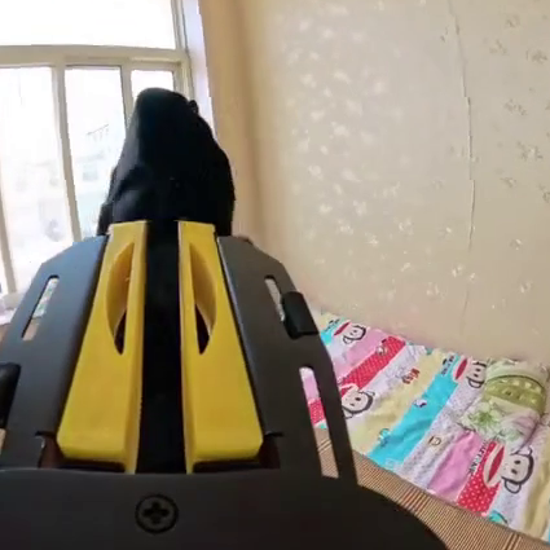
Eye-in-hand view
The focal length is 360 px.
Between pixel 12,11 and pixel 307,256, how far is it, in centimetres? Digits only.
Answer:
235
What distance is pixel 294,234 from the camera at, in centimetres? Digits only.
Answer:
227
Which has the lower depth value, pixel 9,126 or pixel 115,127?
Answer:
pixel 9,126
